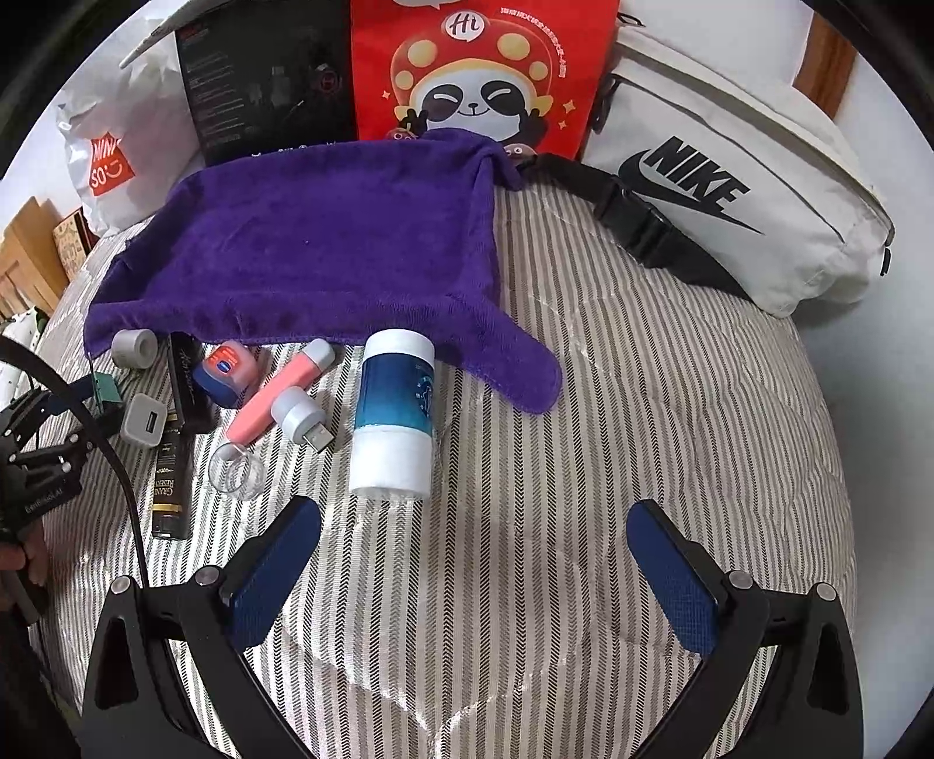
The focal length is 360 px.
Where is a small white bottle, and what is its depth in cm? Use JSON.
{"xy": [390, 457], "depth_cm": 14.0}
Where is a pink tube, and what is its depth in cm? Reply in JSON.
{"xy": [316, 357], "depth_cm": 18.1}
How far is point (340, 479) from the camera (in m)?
0.16
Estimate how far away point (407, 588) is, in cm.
14.2
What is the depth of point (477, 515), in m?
0.16
